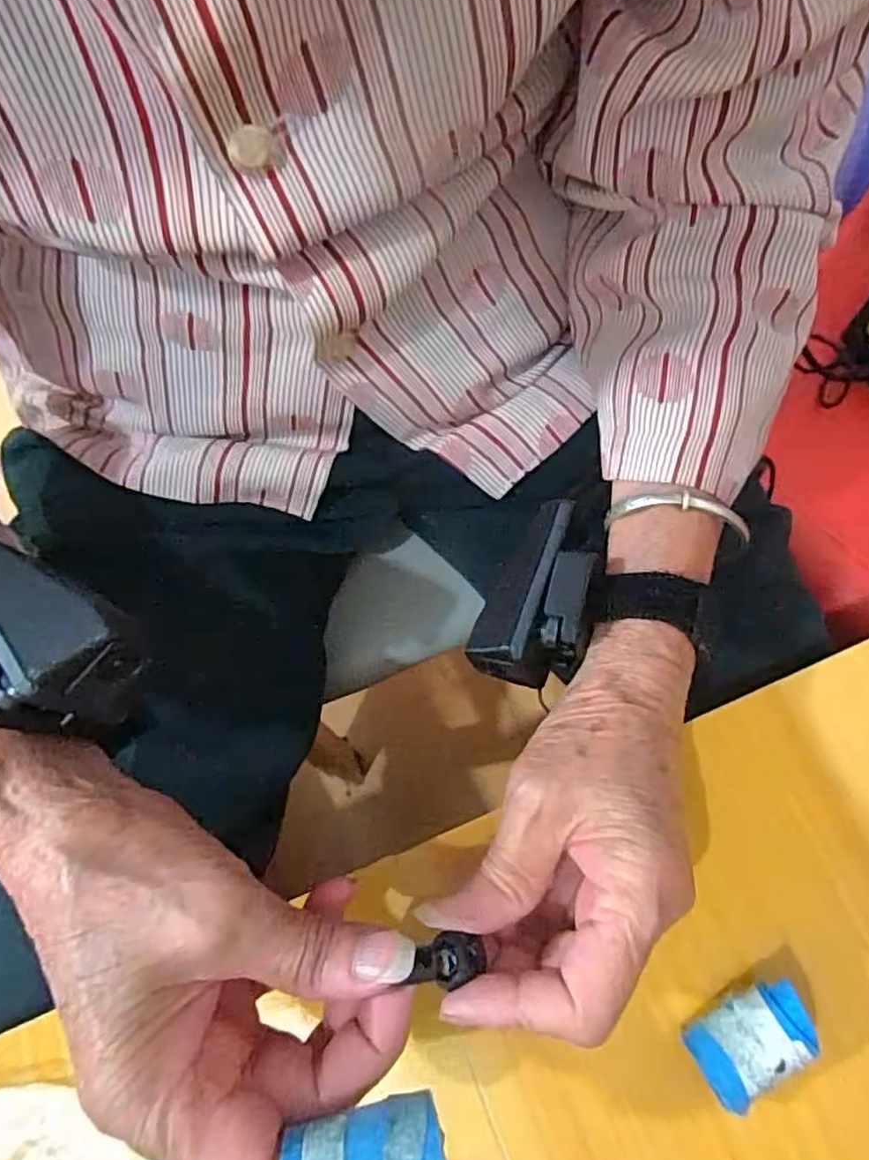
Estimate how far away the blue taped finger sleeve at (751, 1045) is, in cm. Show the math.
Endpoints: (703, 1078), (805, 1004)
True size ≈ 4.3 cm
Apparent size = √((805 - 703)² + (1078 - 1004)²) = 126 px
Focal length ≈ 690 px
Distance from the camera = focal length × true size / apparent size = 690 × 4.3 / 126 = 23.5 cm
